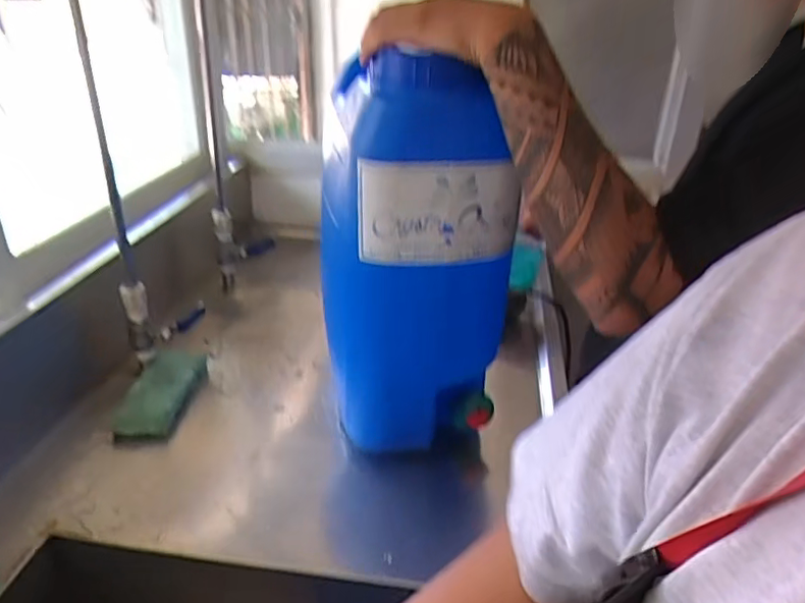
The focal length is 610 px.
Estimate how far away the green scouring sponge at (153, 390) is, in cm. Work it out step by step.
Opposite edges: (185, 351), (132, 440)
Real size ≈ 12.9 cm
Size in the image = √((185 − 132)² + (440 − 351)²) = 104 px
Depth = focal length × real size ÷ size in the image = 610 × 12.9 ÷ 104 = 75.7 cm
